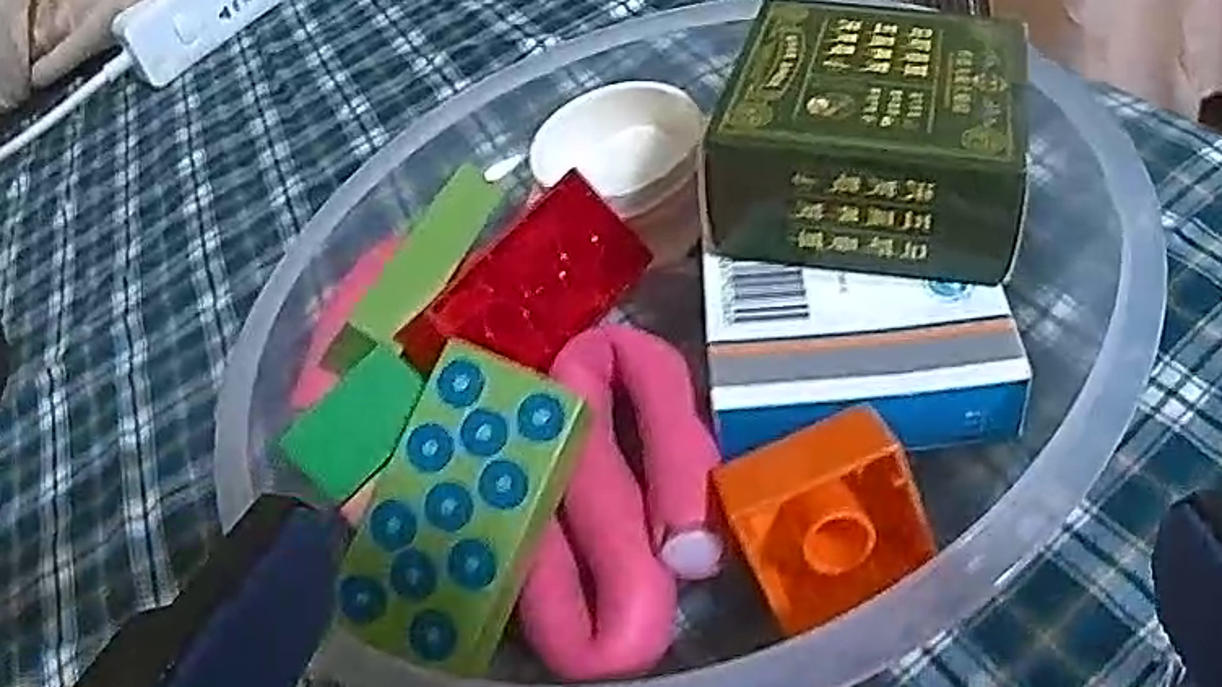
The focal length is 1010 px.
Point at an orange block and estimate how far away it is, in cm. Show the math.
Pixel: (826, 523)
Opposite edges: (739, 558), (916, 482)
Size in the image = √((916 − 739)² + (558 − 482)²) = 193 px
Actual size ≈ 3.4 cm
Distance from the camera = focal length × actual size / size in the image = 1010 × 3.4 / 193 = 17.8 cm
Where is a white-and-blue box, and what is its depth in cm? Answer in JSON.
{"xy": [857, 349], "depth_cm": 19.8}
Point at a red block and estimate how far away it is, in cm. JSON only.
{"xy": [540, 278], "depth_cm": 23.5}
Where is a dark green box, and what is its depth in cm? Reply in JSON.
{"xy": [876, 140], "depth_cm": 19.8}
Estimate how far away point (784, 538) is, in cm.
16.9
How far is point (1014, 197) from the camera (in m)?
0.19
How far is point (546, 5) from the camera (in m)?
0.42
